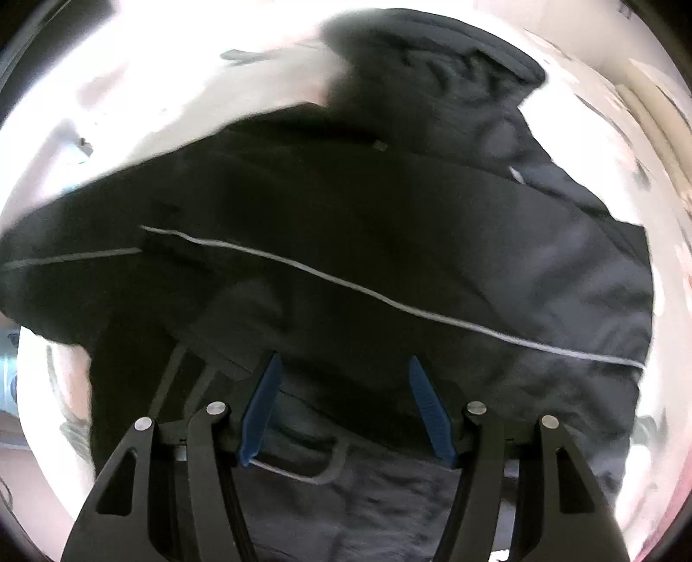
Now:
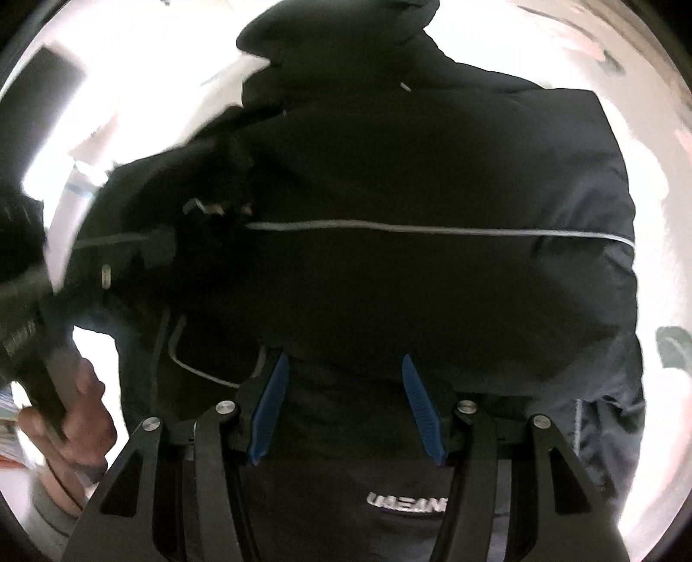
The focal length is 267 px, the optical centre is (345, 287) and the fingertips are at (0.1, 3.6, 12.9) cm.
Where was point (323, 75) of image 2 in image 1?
[430, 121]
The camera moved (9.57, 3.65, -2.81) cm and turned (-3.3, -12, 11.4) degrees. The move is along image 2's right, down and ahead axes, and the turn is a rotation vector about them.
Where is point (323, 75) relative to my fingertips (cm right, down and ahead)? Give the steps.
Same point in image 1: (430, 121)
Lens distortion: too large to triangulate
Depth ≈ 19.4 cm
Right of the camera ≈ -2.1 cm
Down from the camera ≈ -20.2 cm
Offset = (right, down, depth) − fingertips = (-2.1, -20.2, 19.4) − (0.1, 3.6, 12.9) = (-2.2, -23.8, 6.5) cm
Between the fingers? no
